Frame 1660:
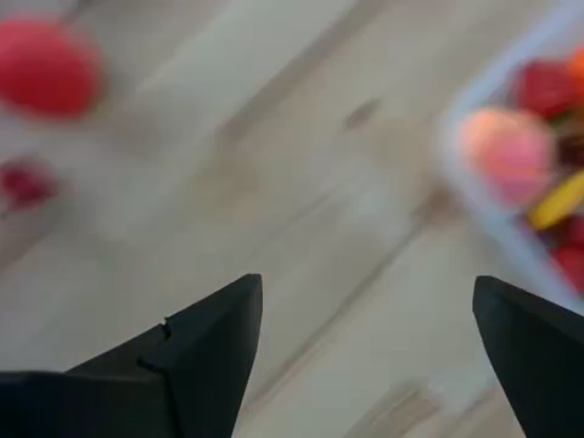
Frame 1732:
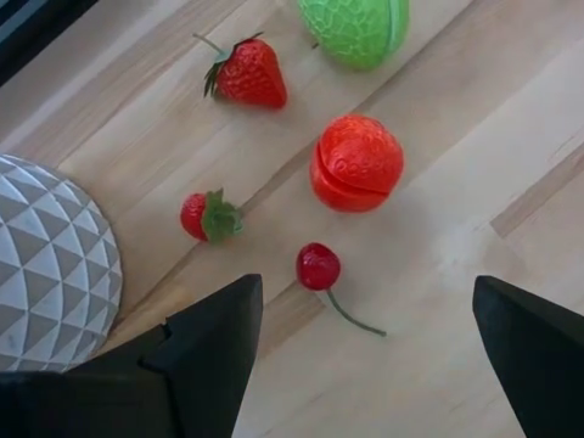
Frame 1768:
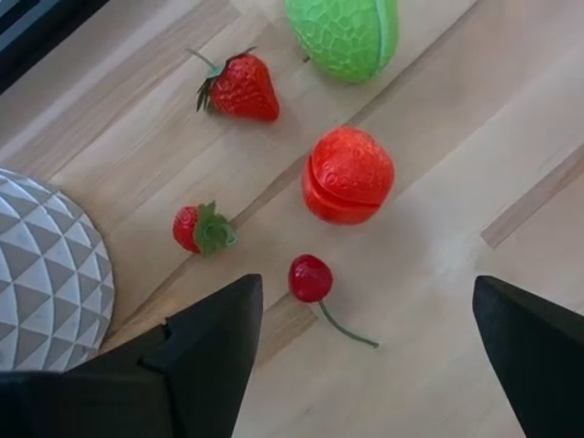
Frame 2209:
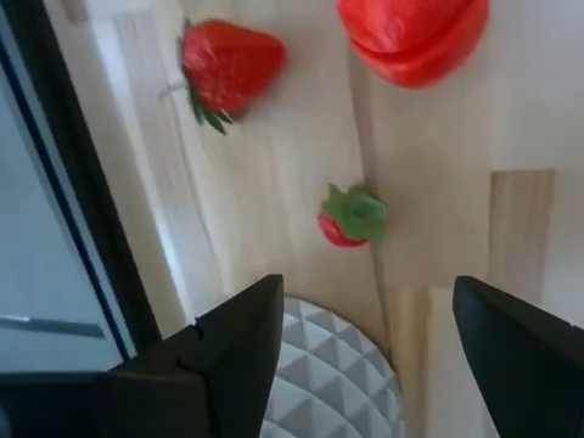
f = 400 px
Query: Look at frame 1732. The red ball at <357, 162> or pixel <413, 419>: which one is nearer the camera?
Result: the red ball at <357, 162>
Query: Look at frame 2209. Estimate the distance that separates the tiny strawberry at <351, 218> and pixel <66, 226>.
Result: approx. 0.149 m
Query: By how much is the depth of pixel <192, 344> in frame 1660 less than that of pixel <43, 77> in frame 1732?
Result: 0.160 m
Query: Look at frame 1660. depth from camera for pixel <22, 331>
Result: approx. 0.220 m
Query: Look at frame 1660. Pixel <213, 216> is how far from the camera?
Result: approx. 0.220 m
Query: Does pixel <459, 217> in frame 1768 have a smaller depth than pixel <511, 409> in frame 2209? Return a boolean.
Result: false
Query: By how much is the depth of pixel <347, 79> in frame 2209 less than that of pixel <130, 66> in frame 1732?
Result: 0.074 m
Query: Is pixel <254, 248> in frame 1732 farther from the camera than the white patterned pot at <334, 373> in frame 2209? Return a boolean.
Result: true
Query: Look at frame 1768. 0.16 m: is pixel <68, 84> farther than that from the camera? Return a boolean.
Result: true
